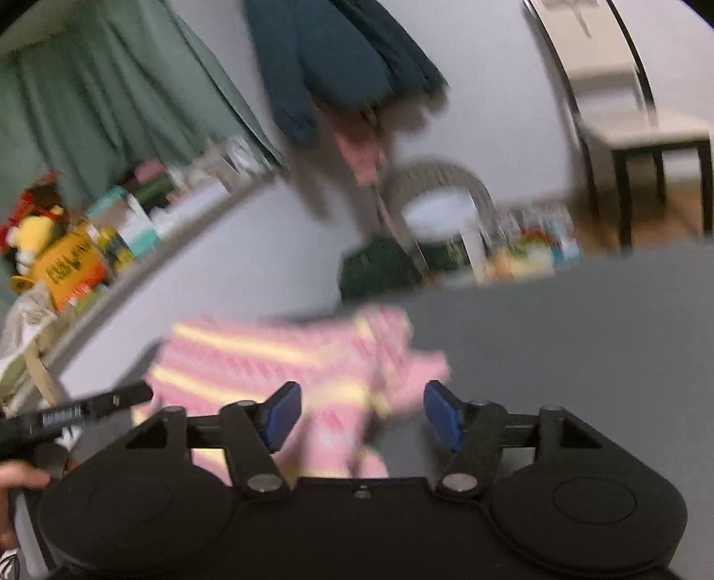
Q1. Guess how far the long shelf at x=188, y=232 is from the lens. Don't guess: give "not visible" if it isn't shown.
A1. Close to 28.2in.

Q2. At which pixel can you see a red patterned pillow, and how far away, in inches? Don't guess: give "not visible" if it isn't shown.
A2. not visible

